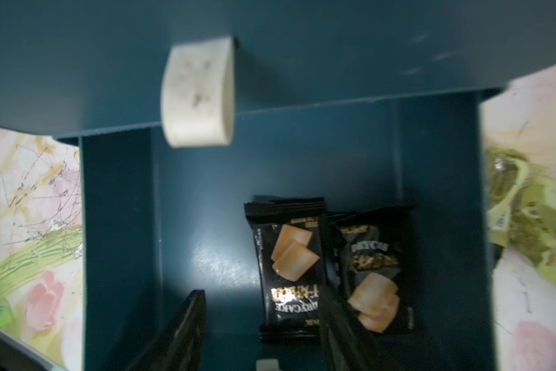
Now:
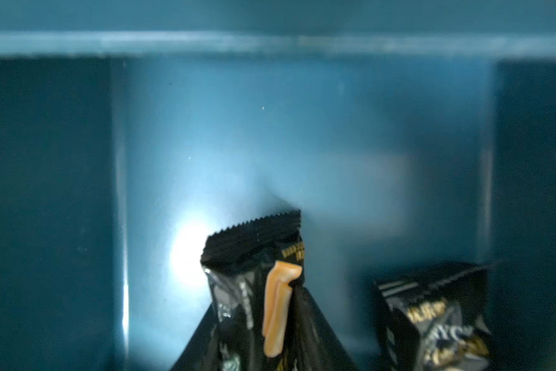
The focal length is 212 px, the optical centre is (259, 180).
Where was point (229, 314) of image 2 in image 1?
moved
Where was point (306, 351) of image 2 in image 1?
on the gripper
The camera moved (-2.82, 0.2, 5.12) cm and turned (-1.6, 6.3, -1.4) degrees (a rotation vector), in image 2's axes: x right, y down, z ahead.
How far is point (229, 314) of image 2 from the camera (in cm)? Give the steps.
Same point in image 1: it moved, so can't triangulate
Depth by eye ≈ 6.8 cm
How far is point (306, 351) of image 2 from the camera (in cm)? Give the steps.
Same point in image 1: it moves with the camera, so can't triangulate
Depth by eye ≈ 6.9 cm
